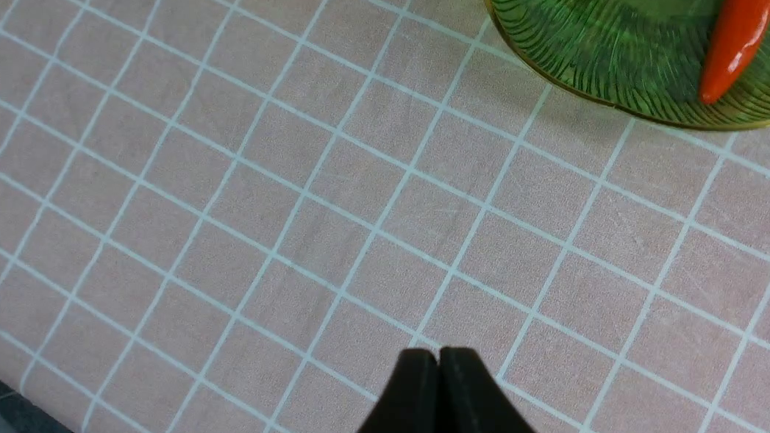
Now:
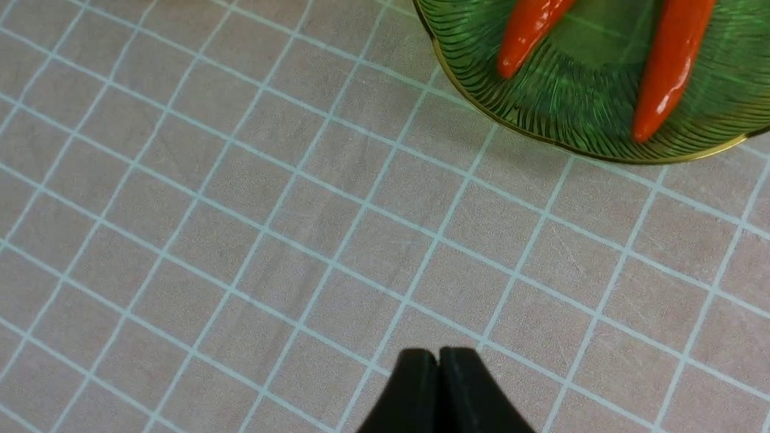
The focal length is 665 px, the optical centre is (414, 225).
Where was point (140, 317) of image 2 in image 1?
[182, 280]
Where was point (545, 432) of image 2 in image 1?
[594, 408]
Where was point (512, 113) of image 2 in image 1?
[568, 72]
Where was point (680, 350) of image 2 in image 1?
[743, 327]
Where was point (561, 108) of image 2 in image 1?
[622, 66]
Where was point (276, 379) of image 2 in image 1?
[319, 345]
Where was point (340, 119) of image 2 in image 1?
[383, 78]
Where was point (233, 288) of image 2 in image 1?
[274, 253]
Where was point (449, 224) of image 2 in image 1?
[498, 192]
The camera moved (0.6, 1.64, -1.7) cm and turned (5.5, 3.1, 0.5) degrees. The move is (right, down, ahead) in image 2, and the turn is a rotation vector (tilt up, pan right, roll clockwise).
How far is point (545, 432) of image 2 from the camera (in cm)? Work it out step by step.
Same point in image 1: (594, 408)
Lens distortion: small
Without the rotation = (594, 408) rotated by (-5.5, -3.1, -0.5) degrees = (563, 474)
Parallax in y = 474 - 432 = 42 px
Pixels from centre = 474 - 225 = 249 px
Depth = (focal length * move down - pixels from centre * move ahead) / parallax = (665 * 1.64 - 249 * (-1.7)) / 42 = (1090.6 - (-423.3)) / 42 = 1513.9 / 42 = 36.0 cm
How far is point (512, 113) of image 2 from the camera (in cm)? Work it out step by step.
Same point in image 1: (568, 72)
Lens distortion: small
Without the rotation = (568, 72) rotated by (-5.5, -3.1, -0.5) degrees = (527, 138)
Parallax in y = 138 - 113 = 25 px
Pixels from centre = 138 - 225 = -87 px
Depth = (focal length * move down - pixels from centre * move ahead) / parallax = (665 * 1.64 - (-87) * (-1.7)) / 25 = (1090.6 - 147.9) / 25 = 942.7 / 25 = 37.7 cm
